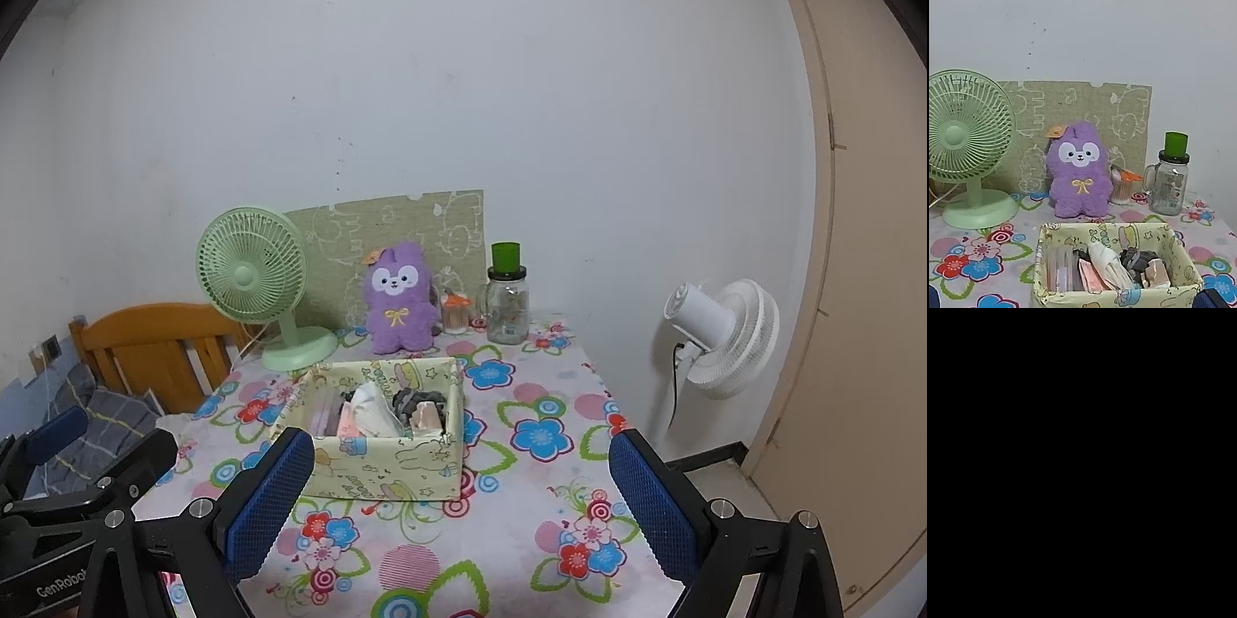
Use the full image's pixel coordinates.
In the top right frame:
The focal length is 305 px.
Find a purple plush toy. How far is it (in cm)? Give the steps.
Location: (1079, 170)
Edge pixels: (1049, 173), (1107, 168)
Size in pixels = √((1107 - 1049)² + (173 - 168)²) = 58 px
Real size ≈ 13.0 cm
Depth = focal length · real size / size in pixels = 305 · 13.0 / 58 = 68.4 cm
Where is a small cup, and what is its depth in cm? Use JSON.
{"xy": [1122, 185], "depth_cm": 70.6}
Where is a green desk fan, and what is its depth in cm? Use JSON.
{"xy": [961, 155], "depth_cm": 51.2}
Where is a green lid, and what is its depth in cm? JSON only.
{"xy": [1176, 145], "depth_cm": 62.2}
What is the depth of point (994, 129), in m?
0.51
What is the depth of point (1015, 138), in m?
0.73
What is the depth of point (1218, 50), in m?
0.66
